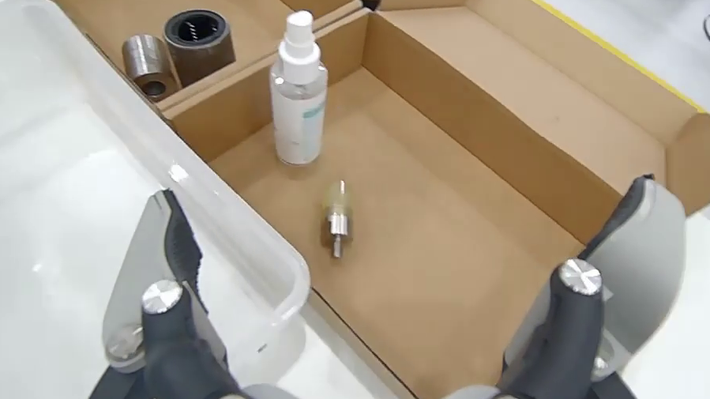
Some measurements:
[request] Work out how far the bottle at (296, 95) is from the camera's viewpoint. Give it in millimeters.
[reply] approximately 257 mm
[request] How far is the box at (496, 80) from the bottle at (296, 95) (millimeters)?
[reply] approximately 191 mm
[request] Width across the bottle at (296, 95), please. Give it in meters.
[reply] approximately 0.04 m
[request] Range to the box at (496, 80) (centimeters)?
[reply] approximately 35 cm
